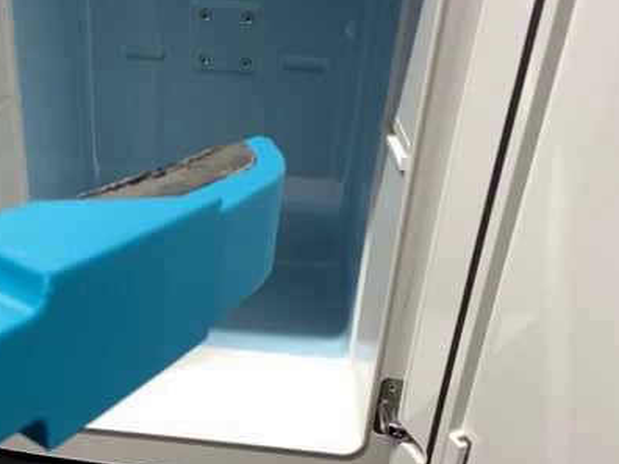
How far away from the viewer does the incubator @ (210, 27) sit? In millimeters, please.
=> 469 mm
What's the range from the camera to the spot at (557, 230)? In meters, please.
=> 0.248 m
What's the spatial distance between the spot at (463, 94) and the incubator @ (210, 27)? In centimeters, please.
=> 24.5 cm
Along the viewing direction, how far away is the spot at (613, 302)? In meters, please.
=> 0.231 m
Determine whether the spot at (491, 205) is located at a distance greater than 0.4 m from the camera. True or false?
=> False
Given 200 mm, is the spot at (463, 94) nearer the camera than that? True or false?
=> False
